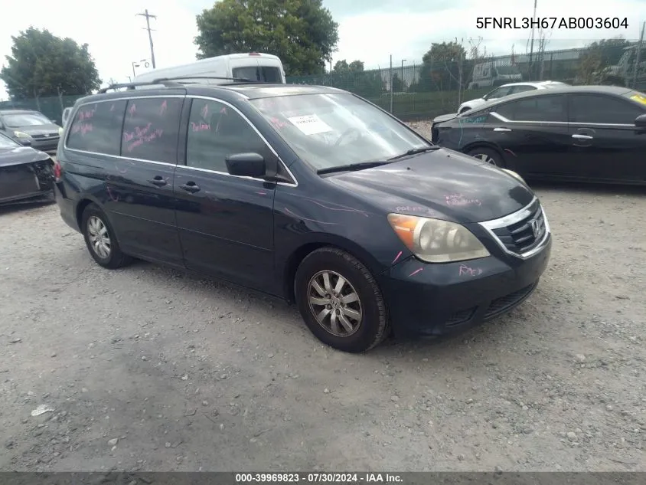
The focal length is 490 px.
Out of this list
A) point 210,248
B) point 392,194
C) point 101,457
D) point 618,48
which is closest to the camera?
point 101,457

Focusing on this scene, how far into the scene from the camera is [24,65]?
38356 millimetres

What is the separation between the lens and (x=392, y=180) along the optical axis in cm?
337

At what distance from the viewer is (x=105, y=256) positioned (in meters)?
5.26

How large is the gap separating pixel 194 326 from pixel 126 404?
1017mm

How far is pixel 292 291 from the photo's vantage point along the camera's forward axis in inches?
143

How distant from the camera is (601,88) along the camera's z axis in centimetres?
684

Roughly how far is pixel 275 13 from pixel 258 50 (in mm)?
3393

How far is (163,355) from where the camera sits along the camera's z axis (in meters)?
3.53

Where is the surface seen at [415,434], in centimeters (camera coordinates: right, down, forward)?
(49, 101, 260)

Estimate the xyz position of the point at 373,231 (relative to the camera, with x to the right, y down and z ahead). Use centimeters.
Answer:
(31, -7, 300)

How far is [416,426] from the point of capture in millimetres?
2663

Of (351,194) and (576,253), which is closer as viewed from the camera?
(351,194)

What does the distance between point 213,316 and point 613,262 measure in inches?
143

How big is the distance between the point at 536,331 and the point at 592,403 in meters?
0.80

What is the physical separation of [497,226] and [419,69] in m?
19.5

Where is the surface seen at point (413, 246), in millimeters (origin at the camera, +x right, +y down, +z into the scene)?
(536, 23, 2924)

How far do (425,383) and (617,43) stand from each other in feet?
66.3

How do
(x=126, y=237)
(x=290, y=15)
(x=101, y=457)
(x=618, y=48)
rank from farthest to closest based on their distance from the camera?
(x=290, y=15) > (x=618, y=48) > (x=126, y=237) > (x=101, y=457)

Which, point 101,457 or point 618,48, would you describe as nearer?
point 101,457

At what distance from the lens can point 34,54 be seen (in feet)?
126

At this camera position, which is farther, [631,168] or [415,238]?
[631,168]

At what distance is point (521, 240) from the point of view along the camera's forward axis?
321 cm
